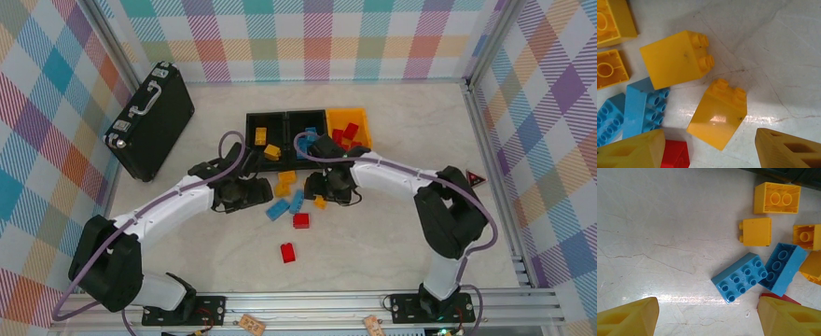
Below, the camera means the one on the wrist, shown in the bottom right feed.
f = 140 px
fingertips to the blue brick at x=740, y=278 along approach axis	6 cm.
lateral correction for the blue brick at x=740, y=278	Right.
